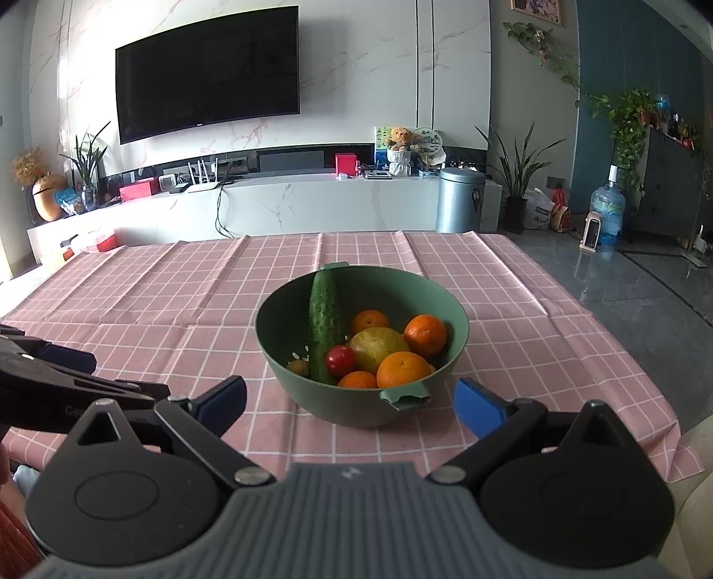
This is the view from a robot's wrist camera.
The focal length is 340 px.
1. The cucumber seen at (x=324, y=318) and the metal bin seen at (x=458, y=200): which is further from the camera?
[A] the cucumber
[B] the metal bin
[B] the metal bin
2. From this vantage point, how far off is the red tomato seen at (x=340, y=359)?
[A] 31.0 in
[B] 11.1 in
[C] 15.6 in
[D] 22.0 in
[B] 11.1 in
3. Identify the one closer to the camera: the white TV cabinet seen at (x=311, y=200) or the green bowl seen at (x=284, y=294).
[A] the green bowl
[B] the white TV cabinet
[A] the green bowl
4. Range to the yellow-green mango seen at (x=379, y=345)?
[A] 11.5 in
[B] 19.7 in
[A] 11.5 in
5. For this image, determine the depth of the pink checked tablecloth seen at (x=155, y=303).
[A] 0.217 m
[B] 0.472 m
[B] 0.472 m
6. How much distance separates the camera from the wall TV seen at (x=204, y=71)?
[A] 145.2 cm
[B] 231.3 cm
[A] 145.2 cm
